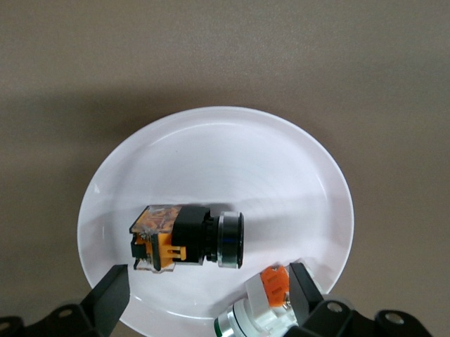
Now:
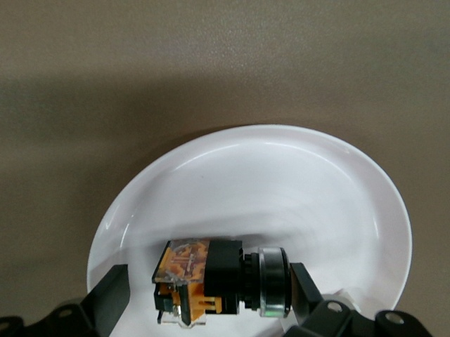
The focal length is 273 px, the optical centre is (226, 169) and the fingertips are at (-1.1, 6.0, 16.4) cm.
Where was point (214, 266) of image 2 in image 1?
[182, 222]
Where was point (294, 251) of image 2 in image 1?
[256, 221]
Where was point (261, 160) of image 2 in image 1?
[227, 138]
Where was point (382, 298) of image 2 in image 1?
[333, 265]
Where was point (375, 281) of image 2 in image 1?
[328, 251]
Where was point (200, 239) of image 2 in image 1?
[174, 205]
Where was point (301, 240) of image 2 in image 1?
[262, 211]
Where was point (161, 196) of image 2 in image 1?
[141, 167]
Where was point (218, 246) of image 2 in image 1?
[188, 209]
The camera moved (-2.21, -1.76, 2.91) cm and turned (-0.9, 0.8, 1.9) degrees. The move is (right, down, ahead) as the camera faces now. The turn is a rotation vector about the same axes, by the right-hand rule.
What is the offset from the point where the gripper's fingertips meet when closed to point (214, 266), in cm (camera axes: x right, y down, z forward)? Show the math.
Same point in image 1: (182, 222)
Lens distortion: small
With the camera's turn undone = (182, 222) rotated by (0.9, -0.8, -1.9) degrees = (180, 219)
Disparity in y = 219 - 266 = -47 px
Pixels from centre = 219 - 169 = 50 px
Depth = (focal length · move down - pixels from centre · move ahead) / disparity = (273 · (-1.76) - 50 · 2.91) / (-47) = (-480.48 - 145.5) / (-47) = -625.98 / (-47) = 13.3 cm
Right of the camera = (x - centre x) · depth / focal length = (214 - 226) · 13.3 / 273 = -0.6 cm
Down from the camera = (y - centre y) · depth / focal length = (266 - 169) · 13.3 / 273 = 4.7 cm
From the fingertips = (right, down, depth) - fingertips = (-0.6, 4.7, 13.3) - (-1.1, 6.0, 16.4) = (0.5, -1.3, -3.1) cm
Is that point where the fingertips would close? maybe
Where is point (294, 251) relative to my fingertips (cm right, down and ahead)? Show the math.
Same point in image 1: (256, 221)
Lens distortion: small
With the camera's turn undone = (256, 221) rotated by (0.9, -0.8, -1.9) degrees = (254, 216)
Disparity in x = 254 - 294 = -40 px
Pixels from centre = 254 - 226 = 28 px
Depth = (focal length · move right - pixels from centre · move ahead) / disparity = (273 · (-2.21) - 28 · 2.91) / (-40) = (-603.33 - 81.48) / (-40) = -684.81 / (-40) = 17.1 cm
Right of the camera = (x - centre x) · depth / focal length = (294 - 226) · 17.1 / 273 = 4.3 cm
Down from the camera = (y - centre y) · depth / focal length = (251 - 169) · 17.1 / 273 = 5.1 cm
From the fingertips = (right, down, depth) - fingertips = (4.3, 5.1, 17.1) - (-1.1, 6.0, 16.4) = (5.4, -0.9, 0.7) cm
Is that point where the fingertips would close? no
